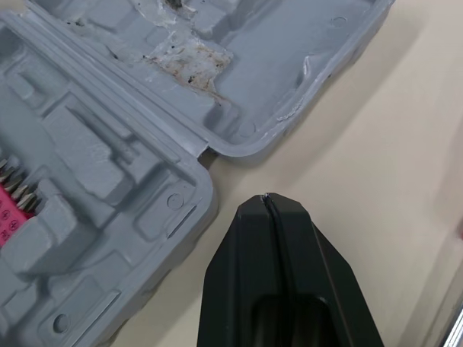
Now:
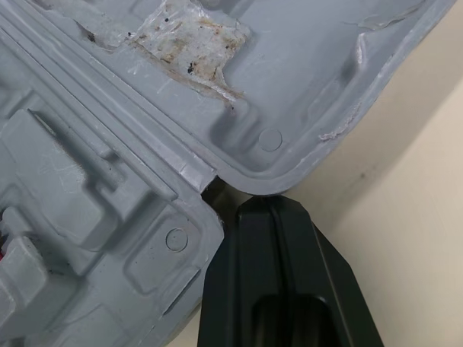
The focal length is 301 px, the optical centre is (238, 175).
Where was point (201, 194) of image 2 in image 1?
moved
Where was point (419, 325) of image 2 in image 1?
out of view
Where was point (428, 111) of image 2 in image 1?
hidden
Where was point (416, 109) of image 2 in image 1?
hidden
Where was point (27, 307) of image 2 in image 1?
moved
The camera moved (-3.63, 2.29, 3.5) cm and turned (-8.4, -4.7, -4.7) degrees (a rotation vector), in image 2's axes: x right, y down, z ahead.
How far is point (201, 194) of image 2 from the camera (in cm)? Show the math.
Same point in image 1: it moved, so can't triangulate
Estimated depth ≈ 9.0 cm
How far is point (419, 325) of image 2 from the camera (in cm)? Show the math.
Same point in image 1: out of view, so can't triangulate
Estimated depth ≈ 8.8 cm
